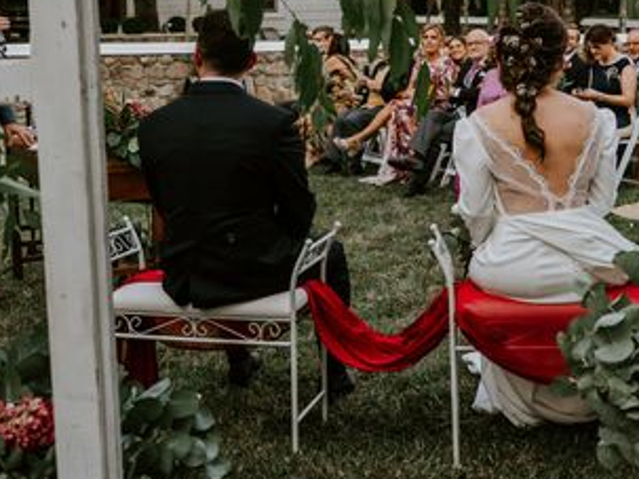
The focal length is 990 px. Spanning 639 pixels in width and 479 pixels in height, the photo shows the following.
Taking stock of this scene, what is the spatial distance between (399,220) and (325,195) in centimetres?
128

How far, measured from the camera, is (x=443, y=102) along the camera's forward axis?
9.34m

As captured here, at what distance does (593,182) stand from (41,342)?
7.91 feet

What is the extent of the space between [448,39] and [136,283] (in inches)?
276

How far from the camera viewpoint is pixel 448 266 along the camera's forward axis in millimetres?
3471

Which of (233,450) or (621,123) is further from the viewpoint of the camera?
(621,123)

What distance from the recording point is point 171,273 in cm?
377

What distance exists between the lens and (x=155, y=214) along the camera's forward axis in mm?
5570

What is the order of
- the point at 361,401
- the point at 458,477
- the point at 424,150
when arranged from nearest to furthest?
the point at 458,477
the point at 361,401
the point at 424,150

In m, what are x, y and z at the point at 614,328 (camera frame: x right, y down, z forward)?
(0.57, 0.17, 1.90)

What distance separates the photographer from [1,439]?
1816 mm

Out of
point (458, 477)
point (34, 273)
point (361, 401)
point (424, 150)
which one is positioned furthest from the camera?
point (424, 150)

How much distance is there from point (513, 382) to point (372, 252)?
9.19 ft

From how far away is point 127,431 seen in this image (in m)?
1.99

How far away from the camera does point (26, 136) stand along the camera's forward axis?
551 centimetres

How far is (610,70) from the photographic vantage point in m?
8.67

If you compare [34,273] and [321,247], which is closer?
[321,247]

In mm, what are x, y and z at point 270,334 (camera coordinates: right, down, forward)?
(-173, 343, 3727)

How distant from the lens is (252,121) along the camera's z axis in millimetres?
3684

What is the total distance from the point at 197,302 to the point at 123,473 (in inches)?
71.8

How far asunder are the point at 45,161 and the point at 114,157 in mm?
3632

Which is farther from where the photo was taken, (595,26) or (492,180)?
(595,26)

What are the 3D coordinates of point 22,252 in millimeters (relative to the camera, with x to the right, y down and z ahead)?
(-1850, 65, 6456)
